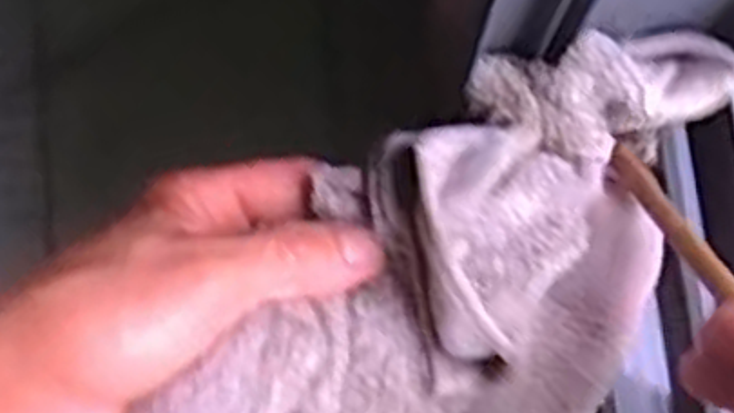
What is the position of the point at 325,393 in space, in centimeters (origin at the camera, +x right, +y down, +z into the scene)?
(-1.2, 5.3, 33.1)

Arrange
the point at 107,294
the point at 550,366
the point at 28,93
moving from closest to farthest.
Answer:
the point at 107,294
the point at 550,366
the point at 28,93

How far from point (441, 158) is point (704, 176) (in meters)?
0.097

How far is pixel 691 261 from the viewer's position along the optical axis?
364 millimetres

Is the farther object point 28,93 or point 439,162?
point 28,93

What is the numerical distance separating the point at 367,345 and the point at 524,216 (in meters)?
0.058

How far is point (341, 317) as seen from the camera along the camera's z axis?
1.103 ft

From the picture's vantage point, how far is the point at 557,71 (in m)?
0.346

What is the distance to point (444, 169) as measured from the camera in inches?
12.81

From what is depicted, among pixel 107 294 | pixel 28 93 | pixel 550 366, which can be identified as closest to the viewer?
pixel 107 294

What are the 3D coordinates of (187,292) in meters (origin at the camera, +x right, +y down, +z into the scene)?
(-0.047, 0.023, 0.310)

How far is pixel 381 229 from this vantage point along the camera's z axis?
1.098ft

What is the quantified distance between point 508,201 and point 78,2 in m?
1.096

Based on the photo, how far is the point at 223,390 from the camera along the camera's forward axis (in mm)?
313

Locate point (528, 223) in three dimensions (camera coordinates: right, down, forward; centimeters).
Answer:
(4.4, 0.5, 32.3)

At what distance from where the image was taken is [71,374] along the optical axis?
30.6cm

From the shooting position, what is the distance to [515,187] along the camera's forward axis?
325 mm

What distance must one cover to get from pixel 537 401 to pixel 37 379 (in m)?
0.144

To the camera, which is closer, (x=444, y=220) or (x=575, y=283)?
(x=444, y=220)

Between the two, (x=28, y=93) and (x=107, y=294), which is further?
(x=28, y=93)

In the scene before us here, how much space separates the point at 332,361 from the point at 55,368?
0.255 ft

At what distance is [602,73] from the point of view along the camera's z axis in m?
0.354

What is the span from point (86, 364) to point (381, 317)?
84mm
